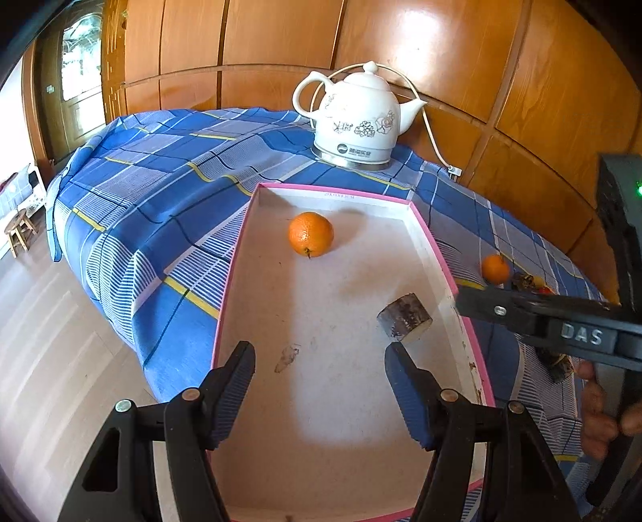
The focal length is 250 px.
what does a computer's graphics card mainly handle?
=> rendering images and video
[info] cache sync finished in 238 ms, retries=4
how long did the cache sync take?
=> the cache sync took 238 ms.
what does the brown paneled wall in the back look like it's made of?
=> varnished wood
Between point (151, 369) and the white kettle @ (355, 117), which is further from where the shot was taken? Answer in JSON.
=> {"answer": "white kettle @ (355, 117)"}
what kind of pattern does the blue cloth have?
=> it has a plaid pattern with white and yellow lines.
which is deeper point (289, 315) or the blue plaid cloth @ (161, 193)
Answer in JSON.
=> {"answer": "blue plaid cloth @ (161, 193)"}
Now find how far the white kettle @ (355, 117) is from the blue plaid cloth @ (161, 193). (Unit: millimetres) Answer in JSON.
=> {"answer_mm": 309}
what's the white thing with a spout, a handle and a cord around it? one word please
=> kettle
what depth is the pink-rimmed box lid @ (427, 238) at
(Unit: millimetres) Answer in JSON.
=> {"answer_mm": 244}
